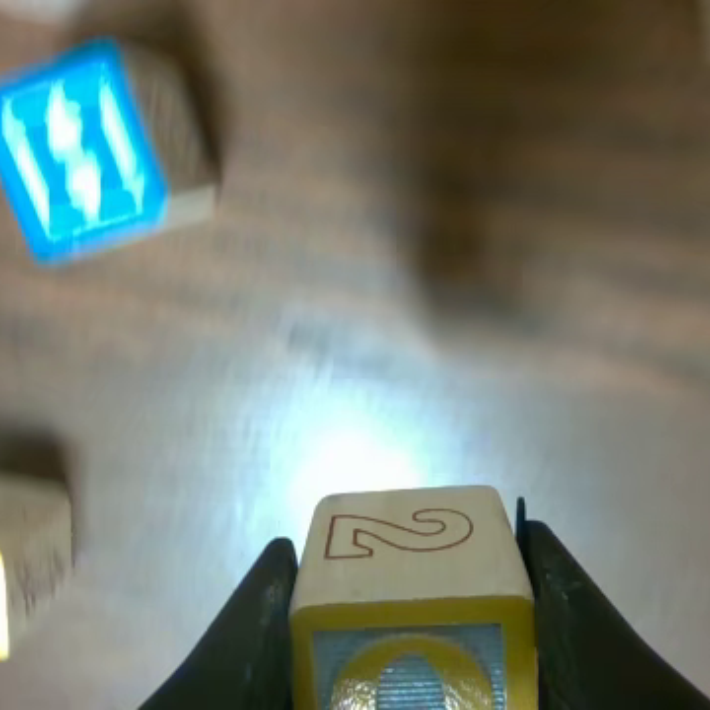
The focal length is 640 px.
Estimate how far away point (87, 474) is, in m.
0.175
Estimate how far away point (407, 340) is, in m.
0.156
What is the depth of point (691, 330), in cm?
15.0
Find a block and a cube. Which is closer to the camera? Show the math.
Block: pixel (411, 598), depth ≈ 7.4 cm
Cube: pixel (91, 137), depth ≈ 11.8 cm
Depths: 7.4 < 11.8
Answer: block
